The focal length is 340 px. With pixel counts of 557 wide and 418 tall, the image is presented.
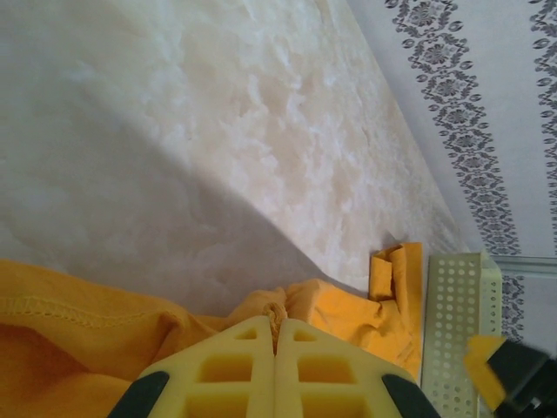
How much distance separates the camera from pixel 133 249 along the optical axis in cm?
19.7

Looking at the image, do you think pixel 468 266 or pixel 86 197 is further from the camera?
pixel 468 266

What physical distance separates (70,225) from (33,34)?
3.70 inches

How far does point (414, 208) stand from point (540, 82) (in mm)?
230

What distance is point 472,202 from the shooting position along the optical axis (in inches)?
27.31

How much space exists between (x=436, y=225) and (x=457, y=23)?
0.359 metres

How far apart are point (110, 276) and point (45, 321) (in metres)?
0.043

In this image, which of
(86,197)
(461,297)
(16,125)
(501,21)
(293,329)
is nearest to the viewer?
(293,329)

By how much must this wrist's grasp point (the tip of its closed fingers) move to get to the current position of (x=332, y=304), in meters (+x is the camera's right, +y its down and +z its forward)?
(0.058, 0.055, 0.239)

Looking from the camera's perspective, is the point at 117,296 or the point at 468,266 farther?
the point at 468,266

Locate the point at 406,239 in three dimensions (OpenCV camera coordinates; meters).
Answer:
(0.206, 0.042, 0.525)

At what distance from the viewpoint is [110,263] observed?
18.7 cm

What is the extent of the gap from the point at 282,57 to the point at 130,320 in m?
0.250

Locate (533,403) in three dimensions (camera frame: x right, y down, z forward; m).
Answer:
(0.255, 0.188, 0.333)

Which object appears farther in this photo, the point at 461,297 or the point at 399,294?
the point at 461,297

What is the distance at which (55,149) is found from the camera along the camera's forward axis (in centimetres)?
16.8

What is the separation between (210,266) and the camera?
23.9 cm

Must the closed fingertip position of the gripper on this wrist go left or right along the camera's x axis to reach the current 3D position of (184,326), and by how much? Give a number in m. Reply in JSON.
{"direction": "left", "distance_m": 0.049}

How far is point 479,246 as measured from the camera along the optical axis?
84.1 cm

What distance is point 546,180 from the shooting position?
0.580 meters

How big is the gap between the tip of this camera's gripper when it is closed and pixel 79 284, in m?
0.117

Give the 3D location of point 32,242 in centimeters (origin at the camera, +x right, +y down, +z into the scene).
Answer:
(-11.3, 1.4, 16.0)

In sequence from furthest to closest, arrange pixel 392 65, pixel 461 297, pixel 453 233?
pixel 453 233
pixel 461 297
pixel 392 65

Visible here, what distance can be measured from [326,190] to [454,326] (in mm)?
360

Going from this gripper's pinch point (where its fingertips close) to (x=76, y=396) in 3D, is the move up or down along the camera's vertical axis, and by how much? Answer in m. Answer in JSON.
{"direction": "down", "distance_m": 0.051}

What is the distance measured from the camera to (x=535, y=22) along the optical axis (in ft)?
1.232

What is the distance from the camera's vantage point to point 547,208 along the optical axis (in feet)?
2.102
